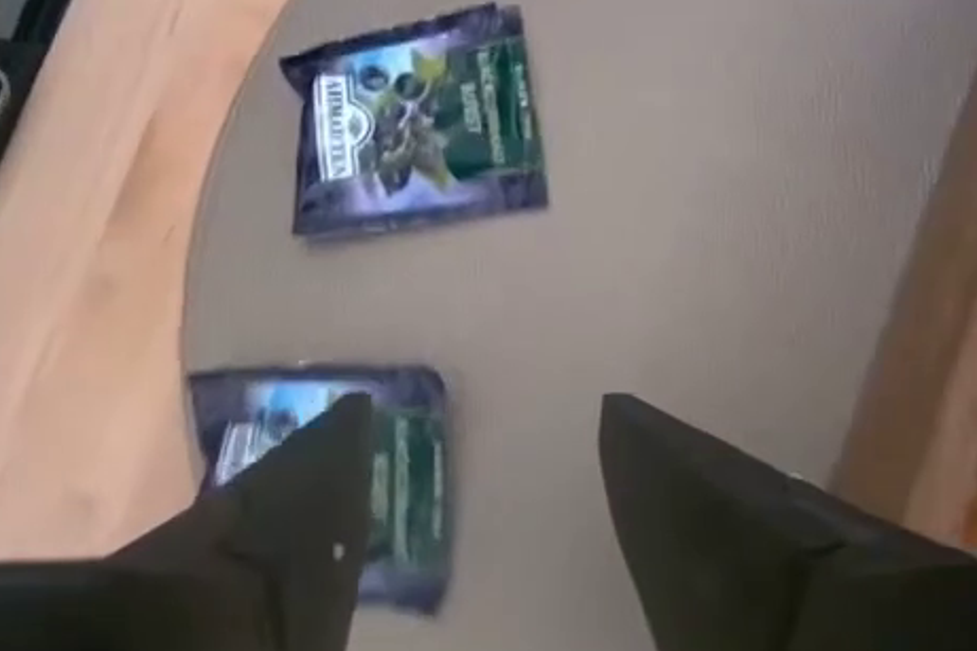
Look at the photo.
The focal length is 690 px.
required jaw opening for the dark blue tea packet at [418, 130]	7.1 cm
